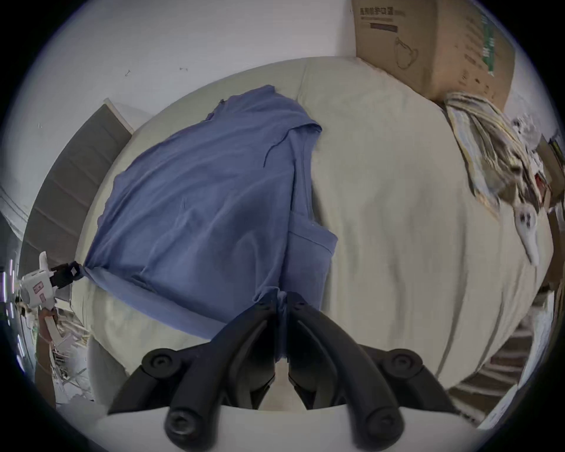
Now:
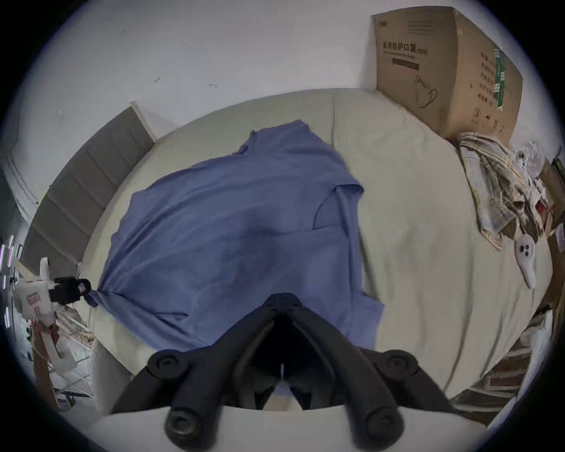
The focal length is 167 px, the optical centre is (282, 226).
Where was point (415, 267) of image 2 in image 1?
[391, 231]
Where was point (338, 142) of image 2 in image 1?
[306, 101]
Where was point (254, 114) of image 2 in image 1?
[224, 89]
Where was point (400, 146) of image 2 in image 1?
[375, 104]
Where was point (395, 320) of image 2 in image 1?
[364, 297]
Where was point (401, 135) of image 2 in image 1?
[377, 94]
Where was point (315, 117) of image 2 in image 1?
[284, 84]
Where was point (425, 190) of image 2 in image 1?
[404, 145]
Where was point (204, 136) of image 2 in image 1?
[175, 119]
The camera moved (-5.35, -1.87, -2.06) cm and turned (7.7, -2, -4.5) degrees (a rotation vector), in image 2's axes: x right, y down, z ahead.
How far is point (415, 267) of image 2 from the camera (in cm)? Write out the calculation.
Same point in image 1: (391, 231)
Lens distortion: too large to triangulate
Depth ≈ 17.0 cm
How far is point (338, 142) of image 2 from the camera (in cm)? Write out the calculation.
Same point in image 1: (306, 101)
Lens distortion: too large to triangulate
Depth ≈ 34.3 cm
